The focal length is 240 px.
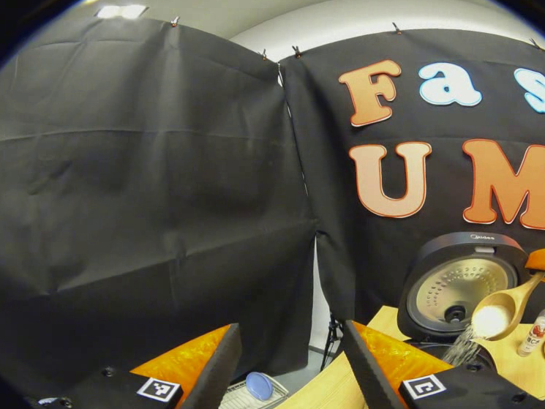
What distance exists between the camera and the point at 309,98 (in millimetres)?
1121

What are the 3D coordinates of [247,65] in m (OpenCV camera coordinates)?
(-0.132, -0.790, 0.968)

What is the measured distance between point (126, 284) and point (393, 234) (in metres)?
0.912

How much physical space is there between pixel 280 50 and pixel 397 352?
5.469ft

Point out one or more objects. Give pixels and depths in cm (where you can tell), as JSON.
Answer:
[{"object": "rice cooker", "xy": [461, 287], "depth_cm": 27.7}, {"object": "spoon", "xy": [498, 316]}, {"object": "wire rack", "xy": [249, 400]}]

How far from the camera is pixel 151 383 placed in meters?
0.055

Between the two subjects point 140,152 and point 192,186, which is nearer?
point 140,152

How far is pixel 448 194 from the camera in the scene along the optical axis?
63.8cm

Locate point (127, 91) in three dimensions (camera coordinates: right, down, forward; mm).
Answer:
(-410, -374, 495)

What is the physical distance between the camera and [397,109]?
0.773 metres

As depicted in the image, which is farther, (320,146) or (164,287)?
(320,146)

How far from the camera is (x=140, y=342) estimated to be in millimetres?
425

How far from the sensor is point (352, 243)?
1.064 meters

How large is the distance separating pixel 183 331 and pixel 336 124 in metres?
1.127

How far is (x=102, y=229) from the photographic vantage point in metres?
0.420

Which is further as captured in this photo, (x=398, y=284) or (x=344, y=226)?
(x=344, y=226)

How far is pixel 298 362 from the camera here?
1145 mm

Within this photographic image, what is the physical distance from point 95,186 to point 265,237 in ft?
1.972
